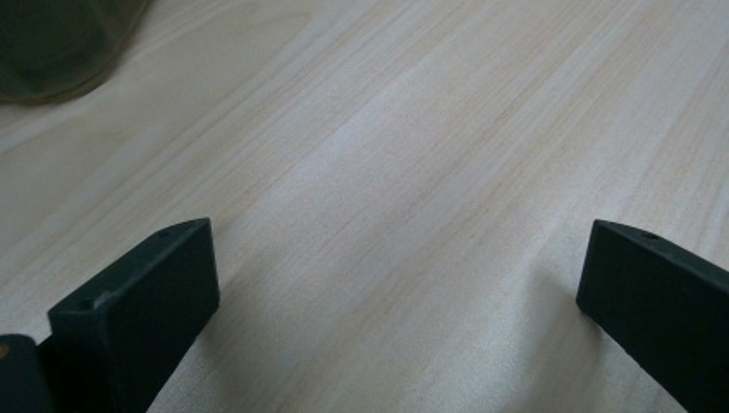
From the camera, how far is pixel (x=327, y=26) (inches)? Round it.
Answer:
6 inches
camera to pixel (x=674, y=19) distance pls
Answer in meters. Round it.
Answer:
0.15 meters
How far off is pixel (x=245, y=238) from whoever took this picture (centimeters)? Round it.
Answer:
11 centimeters
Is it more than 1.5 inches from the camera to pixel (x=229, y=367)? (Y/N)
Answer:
Y
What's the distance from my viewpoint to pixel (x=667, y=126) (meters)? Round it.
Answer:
0.12 meters
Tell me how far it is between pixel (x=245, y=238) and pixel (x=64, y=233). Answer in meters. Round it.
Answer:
0.05 meters
